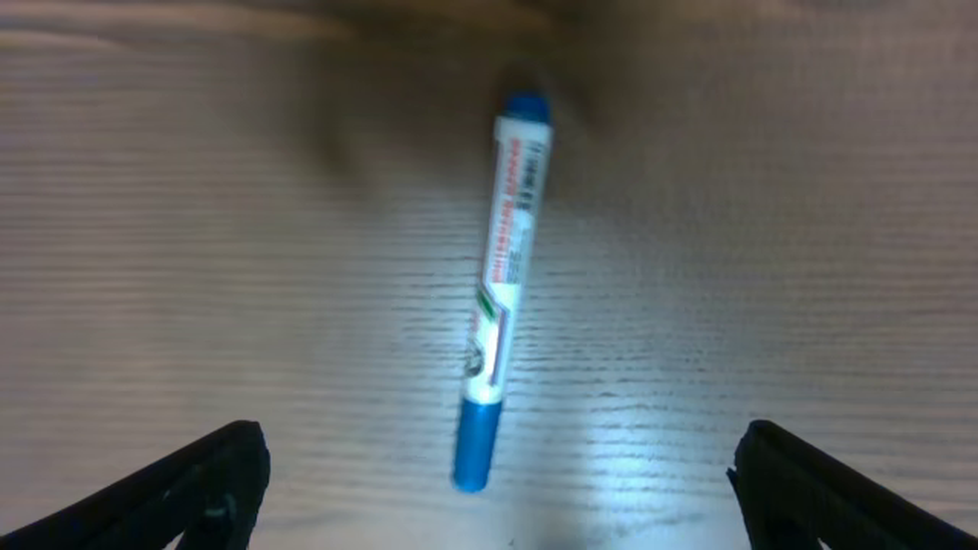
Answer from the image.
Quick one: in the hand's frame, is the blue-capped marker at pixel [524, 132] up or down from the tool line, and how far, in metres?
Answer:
0.046 up
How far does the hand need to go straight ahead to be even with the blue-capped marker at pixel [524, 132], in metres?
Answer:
0.076
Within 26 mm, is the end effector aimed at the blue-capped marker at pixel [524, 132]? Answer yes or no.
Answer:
no
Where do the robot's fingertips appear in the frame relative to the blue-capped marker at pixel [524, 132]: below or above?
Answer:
below
